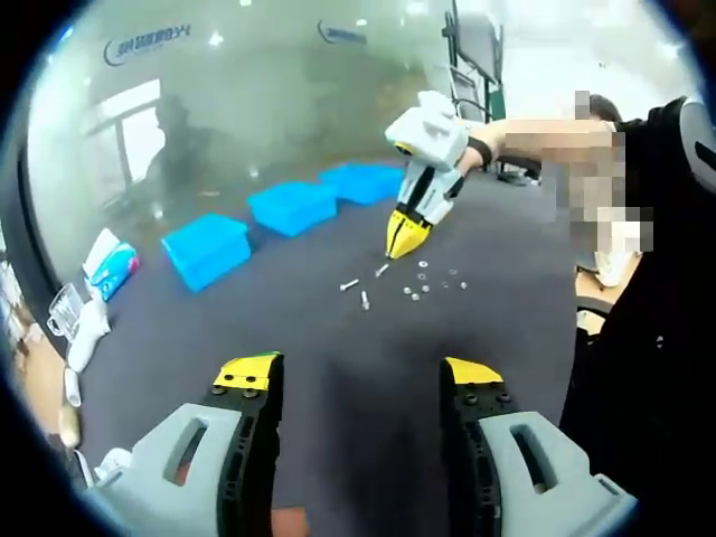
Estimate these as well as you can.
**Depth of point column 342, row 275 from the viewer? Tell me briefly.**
From where the picture was taken, point column 342, row 275 is about 11.2 in away.

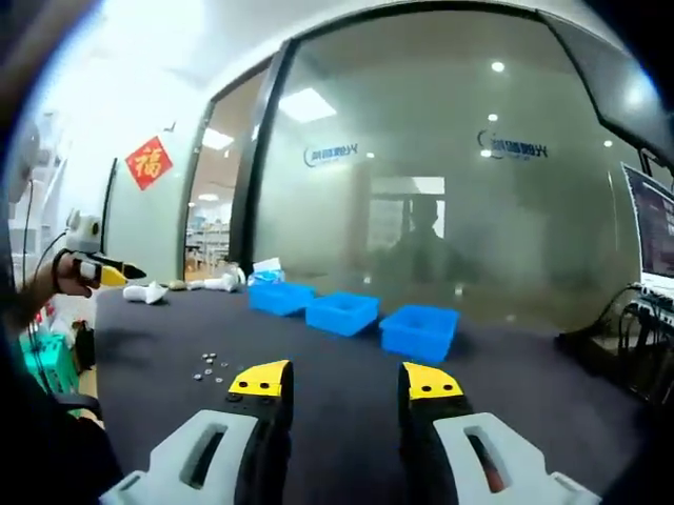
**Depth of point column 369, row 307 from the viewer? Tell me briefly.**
From where the picture was taken, point column 369, row 307 is about 18.4 in away.

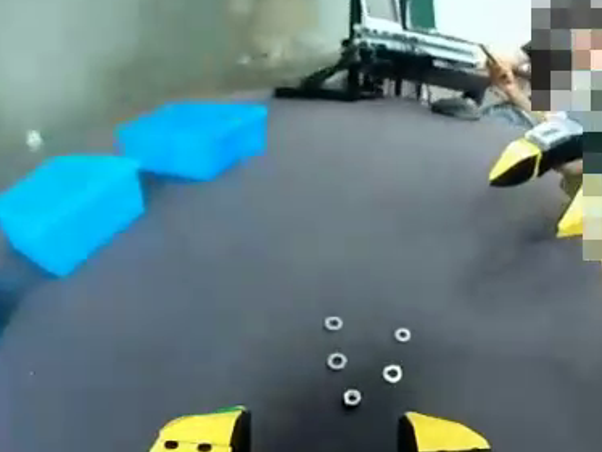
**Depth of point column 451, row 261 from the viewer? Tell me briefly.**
From where the picture was taken, point column 451, row 261 is about 8.9 in away.

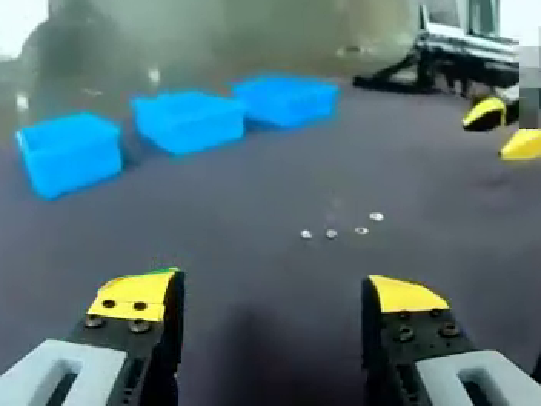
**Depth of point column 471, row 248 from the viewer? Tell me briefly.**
From where the picture was taken, point column 471, row 248 is about 8.7 in away.

